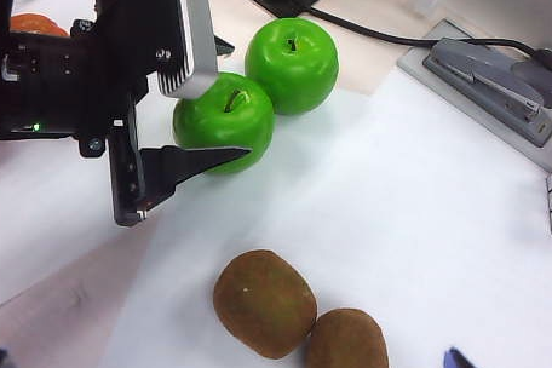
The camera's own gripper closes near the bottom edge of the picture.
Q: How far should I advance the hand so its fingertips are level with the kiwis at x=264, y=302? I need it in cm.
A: 19 centimetres
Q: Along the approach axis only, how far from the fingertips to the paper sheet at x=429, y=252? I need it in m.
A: 0.27 metres
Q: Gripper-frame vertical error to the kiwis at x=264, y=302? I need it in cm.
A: Down: 19 centimetres
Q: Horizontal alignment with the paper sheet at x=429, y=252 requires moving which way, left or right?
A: Right
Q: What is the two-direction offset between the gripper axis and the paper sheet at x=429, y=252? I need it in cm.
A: Right: 12 centimetres and down: 23 centimetres
